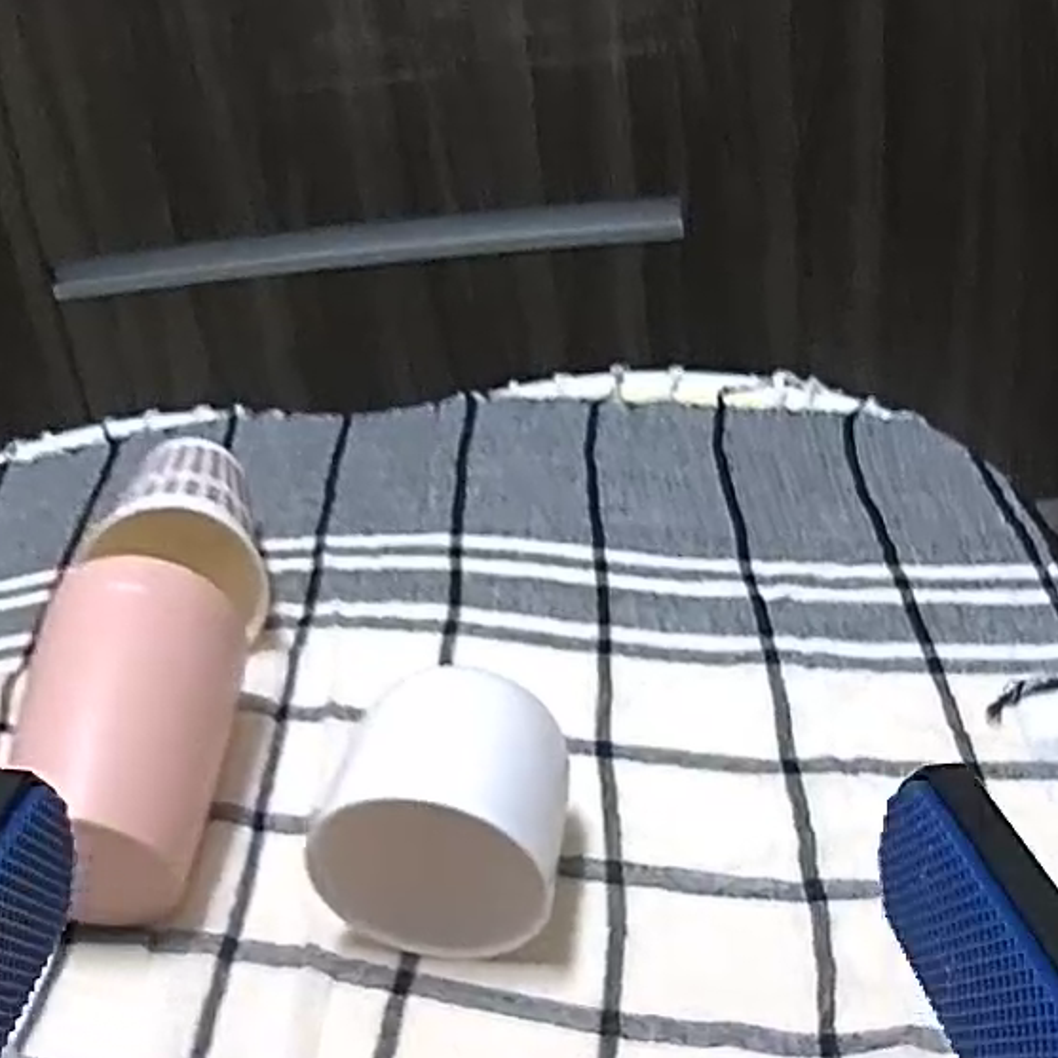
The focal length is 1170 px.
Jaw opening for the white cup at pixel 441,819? 6.2 cm.
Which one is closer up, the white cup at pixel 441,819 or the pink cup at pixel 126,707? The white cup.
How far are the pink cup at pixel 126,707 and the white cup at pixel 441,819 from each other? 11.3 cm.
